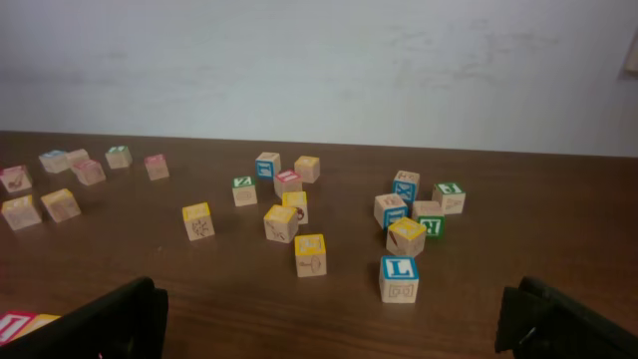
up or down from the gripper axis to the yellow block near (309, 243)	down
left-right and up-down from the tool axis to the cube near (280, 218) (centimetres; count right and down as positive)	(-4.3, 12.9)
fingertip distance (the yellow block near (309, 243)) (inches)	9.6
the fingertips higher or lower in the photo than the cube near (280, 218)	lower
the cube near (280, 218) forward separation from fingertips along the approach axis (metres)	0.253
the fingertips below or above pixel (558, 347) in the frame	above
